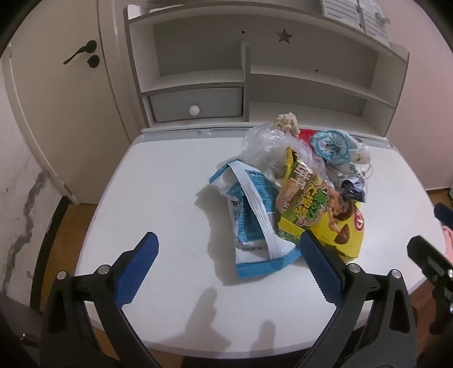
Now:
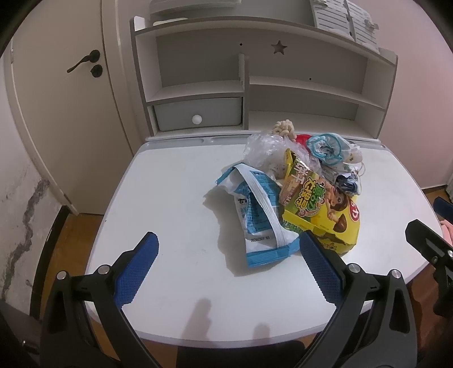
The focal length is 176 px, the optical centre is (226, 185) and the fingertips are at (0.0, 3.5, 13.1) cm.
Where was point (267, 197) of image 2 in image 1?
[262, 202]
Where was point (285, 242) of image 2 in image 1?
[280, 254]
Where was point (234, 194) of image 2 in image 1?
[227, 195]
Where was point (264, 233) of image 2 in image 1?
[257, 243]
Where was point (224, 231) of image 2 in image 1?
[215, 235]
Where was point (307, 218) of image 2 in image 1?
[306, 227]
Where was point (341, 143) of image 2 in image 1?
[348, 142]
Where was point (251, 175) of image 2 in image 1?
[246, 175]
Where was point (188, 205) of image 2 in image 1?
[181, 204]
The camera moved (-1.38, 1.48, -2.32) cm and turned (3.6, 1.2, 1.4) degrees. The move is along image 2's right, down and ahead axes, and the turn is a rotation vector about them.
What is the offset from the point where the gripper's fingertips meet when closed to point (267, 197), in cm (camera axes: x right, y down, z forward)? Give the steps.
Same point in image 1: (262, 202)
Lens distortion: small
With the camera's turn undone = (262, 202) rotated by (-3.6, -1.2, -1.4) degrees = (259, 212)
Shift in y = 212 - 197 = 15 px
Pixels from centre = 212 - 185 = 27 px
Depth = (focal length × move down - pixels from centre × move ahead) / shift = (176 × 1.48 - 27 × (-2.32)) / 15 = (260.48 - (-62.64)) / 15 = 323.12 / 15 = 21.5 cm
Right of the camera = (x - centre x) × depth / focal length = (267 - 226) × 21.5 / 176 = 5.0 cm
Down from the camera = (y - centre y) × depth / focal length = (197 - 185) × 21.5 / 176 = 1.5 cm
From the fingertips = (right, down, depth) - fingertips = (5.0, 1.5, 21.5) - (0.0, 3.5, 13.1) = (5.0, -2.0, 8.4) cm
Between the fingers? no
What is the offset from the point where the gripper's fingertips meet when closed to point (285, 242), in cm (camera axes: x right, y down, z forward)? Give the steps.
Same point in image 1: (280, 254)
Lens distortion: small
With the camera's turn undone = (280, 254) rotated by (-3.6, -1.2, -1.4) degrees = (279, 265)
Shift in y = 265 - 242 = 23 px
Pixels from centre = 265 - 185 = 80 px
Depth = (focal length × move down - pixels from centre × move ahead) / shift = (176 × 1.48 - 80 × (-2.32)) / 23 = (260.48 - (-185.6)) / 23 = 446.08 / 23 = 19.4 cm
Right of the camera ≈ 7.1 cm
Down from the camera ≈ 6.8 cm
From the fingertips = (right, down, depth) - fingertips = (7.1, 6.8, 19.4) - (0.0, 3.5, 13.1) = (7.1, 3.3, 6.3) cm
Between the fingers? no
